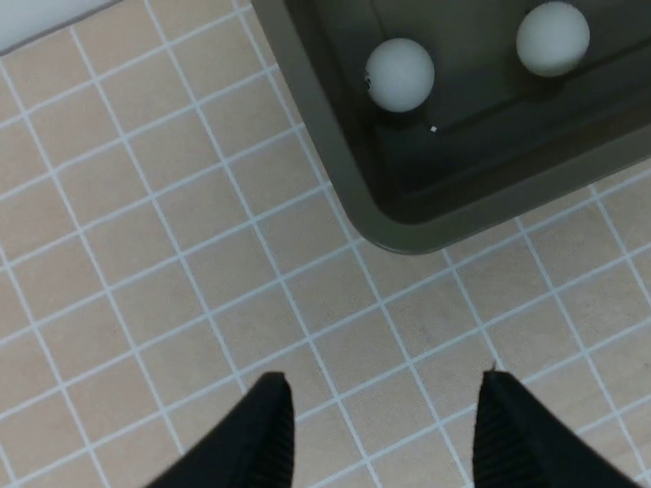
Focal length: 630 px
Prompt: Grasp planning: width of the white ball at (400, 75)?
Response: 0.040 meters

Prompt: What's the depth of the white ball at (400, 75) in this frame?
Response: 0.350 meters

